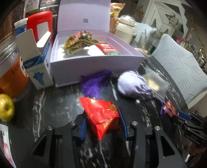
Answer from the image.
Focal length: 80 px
Please tell me the depth of the red-green packet @ (107, 49) as seen from the camera. I need it in centimeters.
=> 25.9 cm.
How much distance lies between the bright red snack packet @ (102, 113) and point (68, 91), point to point, in centimeters?
=> 9.0 cm.
For this image, determine the depth of the green-gold packet @ (77, 42). I need it in centimeters.
=> 18.5 cm.
Could you estimate how far the bright red snack packet @ (102, 113) is from the camera, in centimeters?
=> 8.4 cm.
